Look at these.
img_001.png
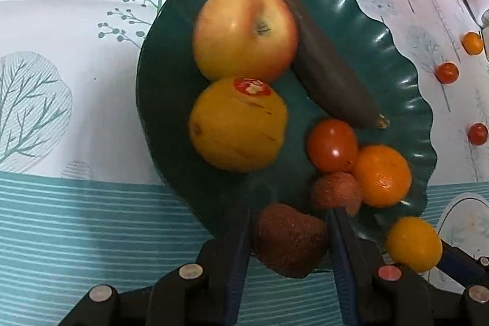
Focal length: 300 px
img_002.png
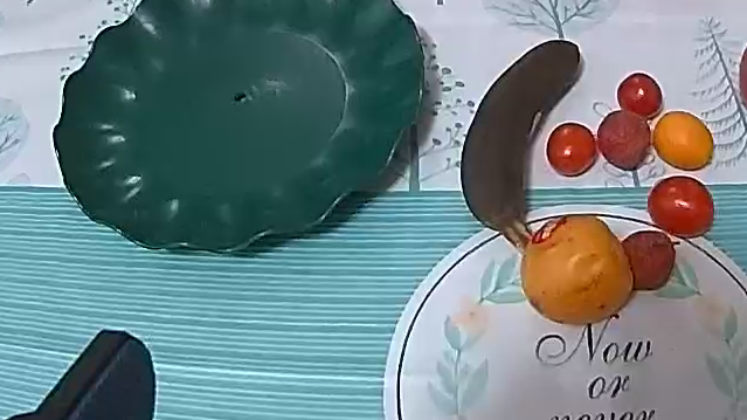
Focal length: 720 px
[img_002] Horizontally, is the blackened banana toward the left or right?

right

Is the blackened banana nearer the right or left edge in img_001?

right

